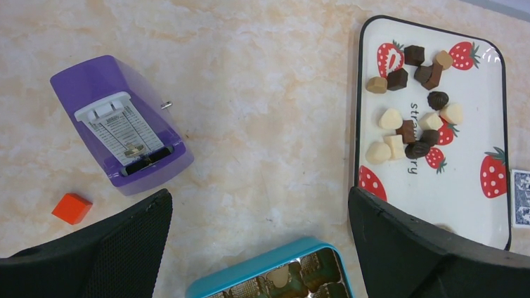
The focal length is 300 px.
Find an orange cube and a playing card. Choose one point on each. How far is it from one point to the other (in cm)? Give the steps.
Orange cube: at (72, 207), depth ≈ 32.0 cm
Playing card: at (528, 198), depth ≈ 46.8 cm
Gap in the image plane ≈ 61.9 cm
Depth gap = 46.8 − 32.0 = 14.8 cm
Total distance = √(gap in the image plane² + depth gap²) = √(61.9² + 14.8²) = 63.6 cm
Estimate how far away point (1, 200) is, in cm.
32.7
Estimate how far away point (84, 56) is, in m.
0.365
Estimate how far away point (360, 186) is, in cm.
41.9
